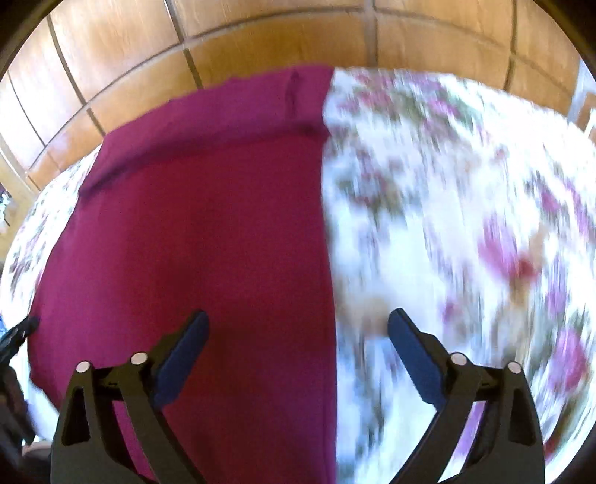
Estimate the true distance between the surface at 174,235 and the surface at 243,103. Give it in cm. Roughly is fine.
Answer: 18cm
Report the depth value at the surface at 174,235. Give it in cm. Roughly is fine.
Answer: 17cm
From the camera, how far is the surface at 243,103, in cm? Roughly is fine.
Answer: 23cm
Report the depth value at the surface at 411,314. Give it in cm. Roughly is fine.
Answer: 12cm
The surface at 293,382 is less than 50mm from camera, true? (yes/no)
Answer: no
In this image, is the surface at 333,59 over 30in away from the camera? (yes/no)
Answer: no
